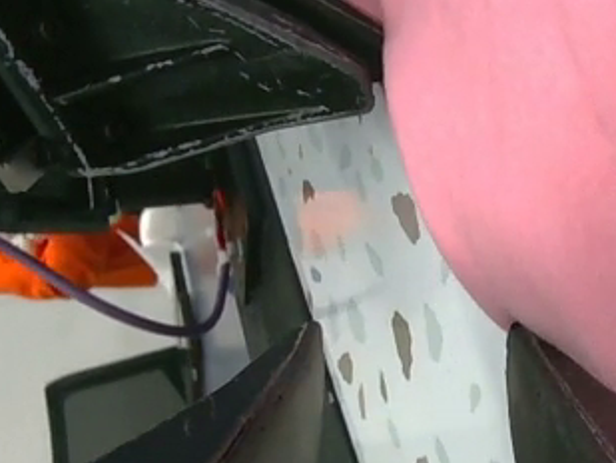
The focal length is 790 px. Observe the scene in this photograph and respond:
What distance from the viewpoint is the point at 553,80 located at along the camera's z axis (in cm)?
11.5

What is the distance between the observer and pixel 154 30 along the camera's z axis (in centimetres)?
19.7

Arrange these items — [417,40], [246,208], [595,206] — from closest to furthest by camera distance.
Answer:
[595,206] → [417,40] → [246,208]

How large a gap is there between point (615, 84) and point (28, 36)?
14.8 cm

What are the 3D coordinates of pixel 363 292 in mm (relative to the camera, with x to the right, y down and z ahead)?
(19, 20, 256)

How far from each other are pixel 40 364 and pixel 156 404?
47.9 cm

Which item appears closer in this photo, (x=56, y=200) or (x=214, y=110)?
(x=214, y=110)

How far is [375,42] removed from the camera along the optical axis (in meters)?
0.194

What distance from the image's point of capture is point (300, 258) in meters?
0.345

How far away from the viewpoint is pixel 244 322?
0.487 metres

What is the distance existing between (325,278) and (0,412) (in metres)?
1.765

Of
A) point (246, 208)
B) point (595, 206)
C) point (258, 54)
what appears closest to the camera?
point (595, 206)

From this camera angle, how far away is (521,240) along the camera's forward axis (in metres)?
0.127

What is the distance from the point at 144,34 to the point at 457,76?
87mm

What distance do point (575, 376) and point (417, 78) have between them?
79mm

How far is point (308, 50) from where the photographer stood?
0.186m

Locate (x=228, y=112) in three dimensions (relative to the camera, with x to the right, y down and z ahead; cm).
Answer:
(-2.0, -3.0, 20.7)

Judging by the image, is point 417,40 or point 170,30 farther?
point 170,30

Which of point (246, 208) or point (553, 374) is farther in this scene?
point (246, 208)

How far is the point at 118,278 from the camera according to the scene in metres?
1.862

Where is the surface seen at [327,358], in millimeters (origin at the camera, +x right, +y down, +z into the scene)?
(9, 51, 316)

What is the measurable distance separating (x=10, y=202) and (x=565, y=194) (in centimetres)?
35.9

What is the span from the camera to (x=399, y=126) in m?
0.177
